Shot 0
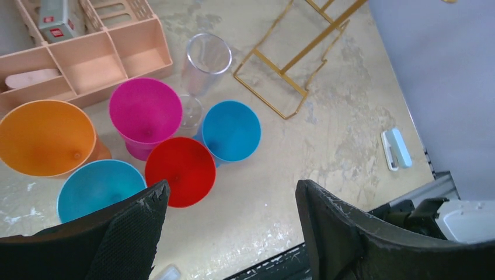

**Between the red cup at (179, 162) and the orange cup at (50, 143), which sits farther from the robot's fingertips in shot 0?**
orange cup

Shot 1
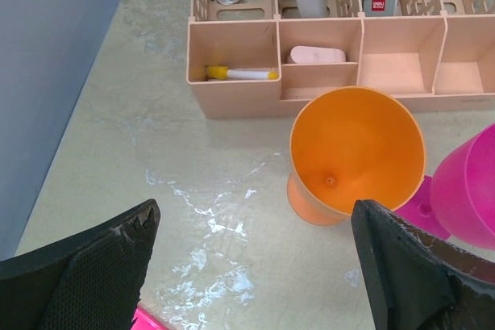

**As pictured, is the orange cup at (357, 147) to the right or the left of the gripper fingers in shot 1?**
right

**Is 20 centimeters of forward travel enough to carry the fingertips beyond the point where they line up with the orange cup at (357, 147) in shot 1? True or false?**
true

